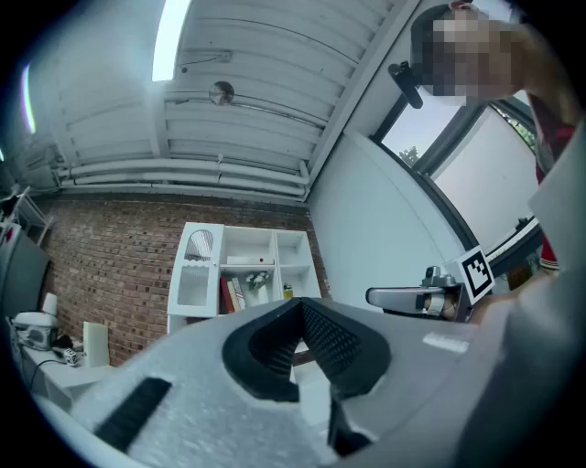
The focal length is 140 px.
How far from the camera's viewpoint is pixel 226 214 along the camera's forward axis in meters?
1.43

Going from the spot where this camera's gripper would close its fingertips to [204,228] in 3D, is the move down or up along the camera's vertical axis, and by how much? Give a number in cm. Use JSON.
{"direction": "up", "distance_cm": 8.6}

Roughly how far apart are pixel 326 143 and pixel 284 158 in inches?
22.44

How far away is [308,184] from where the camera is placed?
167.6 cm

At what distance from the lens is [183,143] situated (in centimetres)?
116.9

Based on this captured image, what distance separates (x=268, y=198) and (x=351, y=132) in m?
1.21

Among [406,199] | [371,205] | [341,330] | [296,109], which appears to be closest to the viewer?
[341,330]

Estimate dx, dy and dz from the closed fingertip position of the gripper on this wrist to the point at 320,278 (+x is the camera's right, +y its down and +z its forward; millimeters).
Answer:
(262, 435, 1296)

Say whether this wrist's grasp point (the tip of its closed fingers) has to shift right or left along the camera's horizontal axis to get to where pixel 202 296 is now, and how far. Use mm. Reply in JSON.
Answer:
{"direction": "left", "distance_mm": 565}

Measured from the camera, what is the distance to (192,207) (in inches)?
52.04

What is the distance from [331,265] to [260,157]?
5.003 feet

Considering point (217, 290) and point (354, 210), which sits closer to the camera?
point (217, 290)

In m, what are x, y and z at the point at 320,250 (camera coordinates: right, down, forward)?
(0.300, 0.220, 1.599)

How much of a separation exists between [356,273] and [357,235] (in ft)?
1.08

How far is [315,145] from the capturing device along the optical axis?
1539mm

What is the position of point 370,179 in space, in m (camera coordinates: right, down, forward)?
(0.606, -0.428, 0.998)

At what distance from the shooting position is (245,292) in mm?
1006

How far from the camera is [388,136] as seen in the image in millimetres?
1078

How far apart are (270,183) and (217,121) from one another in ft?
2.97

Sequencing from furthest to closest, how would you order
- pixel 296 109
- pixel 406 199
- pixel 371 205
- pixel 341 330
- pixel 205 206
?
pixel 205 206 → pixel 296 109 → pixel 371 205 → pixel 406 199 → pixel 341 330

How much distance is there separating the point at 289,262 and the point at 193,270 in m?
0.81

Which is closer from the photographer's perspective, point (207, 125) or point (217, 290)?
point (217, 290)

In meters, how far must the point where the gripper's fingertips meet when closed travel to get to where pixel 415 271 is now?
0.91

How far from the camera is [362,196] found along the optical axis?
108.2 cm

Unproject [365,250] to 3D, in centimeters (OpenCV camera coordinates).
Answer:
(56.2, 14.9, 102.9)

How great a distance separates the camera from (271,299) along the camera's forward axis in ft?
3.18

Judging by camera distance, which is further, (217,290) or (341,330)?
(217,290)
